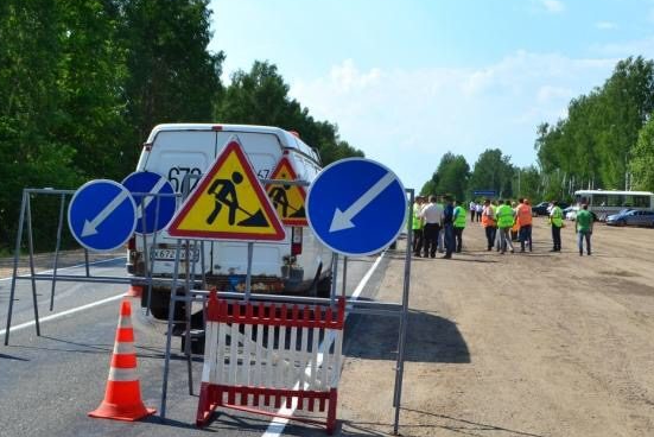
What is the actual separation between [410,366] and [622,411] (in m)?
2.71

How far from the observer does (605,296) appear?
19.3 meters

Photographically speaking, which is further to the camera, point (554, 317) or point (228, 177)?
point (554, 317)

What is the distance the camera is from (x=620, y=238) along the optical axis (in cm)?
5284

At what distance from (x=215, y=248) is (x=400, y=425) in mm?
4717

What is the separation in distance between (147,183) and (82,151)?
45721 millimetres

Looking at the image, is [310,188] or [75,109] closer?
[310,188]

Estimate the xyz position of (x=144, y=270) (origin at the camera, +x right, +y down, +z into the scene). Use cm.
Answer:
(-214, 60, 1212)

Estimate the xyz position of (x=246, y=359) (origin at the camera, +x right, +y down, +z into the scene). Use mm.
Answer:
(-608, 1061, 7805)

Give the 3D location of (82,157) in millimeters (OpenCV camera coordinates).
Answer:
(-12996, -3261, 55061)

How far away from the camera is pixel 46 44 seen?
42.0m

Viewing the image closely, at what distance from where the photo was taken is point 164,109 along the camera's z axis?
225ft

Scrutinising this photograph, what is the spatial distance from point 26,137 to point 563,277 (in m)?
22.1

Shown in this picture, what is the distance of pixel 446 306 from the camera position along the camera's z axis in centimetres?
1660

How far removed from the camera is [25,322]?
13.1 meters

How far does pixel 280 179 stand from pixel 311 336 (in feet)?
5.18

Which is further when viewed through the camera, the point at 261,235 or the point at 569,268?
the point at 569,268

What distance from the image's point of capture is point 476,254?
3283 centimetres

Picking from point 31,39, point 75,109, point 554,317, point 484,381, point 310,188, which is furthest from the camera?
point 75,109

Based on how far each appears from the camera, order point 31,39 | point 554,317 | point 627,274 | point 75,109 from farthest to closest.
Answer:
1. point 75,109
2. point 31,39
3. point 627,274
4. point 554,317

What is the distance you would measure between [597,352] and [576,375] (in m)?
1.75

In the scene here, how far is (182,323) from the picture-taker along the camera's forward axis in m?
12.6

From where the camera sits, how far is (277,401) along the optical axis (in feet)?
25.8
